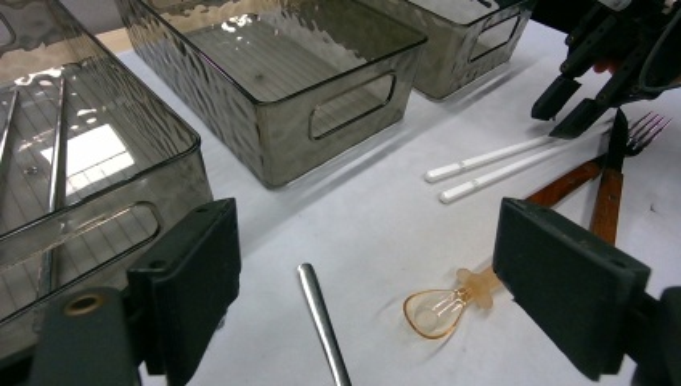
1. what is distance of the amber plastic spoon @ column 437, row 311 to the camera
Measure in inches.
Roughly 8.1 in from the viewpoint.
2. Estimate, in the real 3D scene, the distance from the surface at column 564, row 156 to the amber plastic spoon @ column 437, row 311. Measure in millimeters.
About 201 mm apart.
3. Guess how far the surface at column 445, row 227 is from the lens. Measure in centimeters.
That's 24.6 cm.
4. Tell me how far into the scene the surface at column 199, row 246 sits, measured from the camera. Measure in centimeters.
About 7.3 cm from the camera.
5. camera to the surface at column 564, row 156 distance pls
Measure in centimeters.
Approximately 30.7 cm.
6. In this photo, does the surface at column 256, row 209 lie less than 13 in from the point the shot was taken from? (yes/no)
yes
